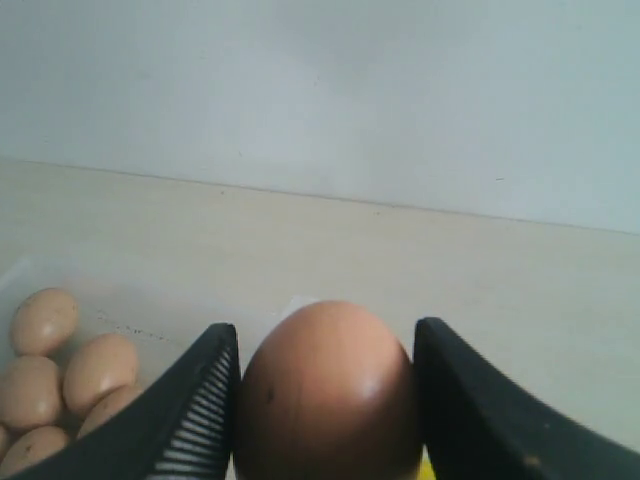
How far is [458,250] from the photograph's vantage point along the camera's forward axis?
16.88 inches

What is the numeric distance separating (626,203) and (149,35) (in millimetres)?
429

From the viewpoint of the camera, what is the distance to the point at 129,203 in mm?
528

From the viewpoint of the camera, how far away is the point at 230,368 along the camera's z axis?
10.8 cm

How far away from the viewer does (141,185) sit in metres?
0.553

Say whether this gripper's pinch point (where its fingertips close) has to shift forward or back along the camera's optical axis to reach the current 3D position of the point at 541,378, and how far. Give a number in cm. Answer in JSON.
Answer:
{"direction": "forward", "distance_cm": 21.0}

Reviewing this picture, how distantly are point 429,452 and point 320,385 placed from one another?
0.109 feet

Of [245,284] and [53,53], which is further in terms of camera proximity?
[53,53]

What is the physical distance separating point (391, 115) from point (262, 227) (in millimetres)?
162

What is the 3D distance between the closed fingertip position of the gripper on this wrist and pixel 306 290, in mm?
290

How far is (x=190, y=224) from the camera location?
1.607 ft

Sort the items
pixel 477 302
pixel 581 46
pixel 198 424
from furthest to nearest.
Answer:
pixel 477 302 > pixel 581 46 > pixel 198 424

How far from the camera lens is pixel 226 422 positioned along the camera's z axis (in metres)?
0.105

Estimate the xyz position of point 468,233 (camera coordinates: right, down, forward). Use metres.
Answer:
(0.135, 0.011, 0.444)

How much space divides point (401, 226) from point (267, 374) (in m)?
0.371

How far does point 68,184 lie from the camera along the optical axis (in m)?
0.568

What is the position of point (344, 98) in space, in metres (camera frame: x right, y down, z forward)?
(0.022, -0.104, 0.420)

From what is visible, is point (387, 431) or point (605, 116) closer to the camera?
point (387, 431)

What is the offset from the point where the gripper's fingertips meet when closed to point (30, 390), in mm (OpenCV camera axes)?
(-181, 72, 189)

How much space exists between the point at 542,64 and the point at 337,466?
0.342 m

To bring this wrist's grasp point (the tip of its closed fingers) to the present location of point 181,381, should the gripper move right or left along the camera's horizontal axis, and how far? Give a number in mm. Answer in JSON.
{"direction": "left", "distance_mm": 26}

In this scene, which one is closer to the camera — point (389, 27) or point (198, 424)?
point (198, 424)

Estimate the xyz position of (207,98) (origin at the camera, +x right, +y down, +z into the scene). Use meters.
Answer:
(-0.105, -0.116, 0.467)

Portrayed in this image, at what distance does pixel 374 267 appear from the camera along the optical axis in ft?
1.384

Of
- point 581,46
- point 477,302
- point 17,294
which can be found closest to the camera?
point 581,46

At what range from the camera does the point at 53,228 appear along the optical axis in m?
0.507

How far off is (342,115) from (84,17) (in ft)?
0.824
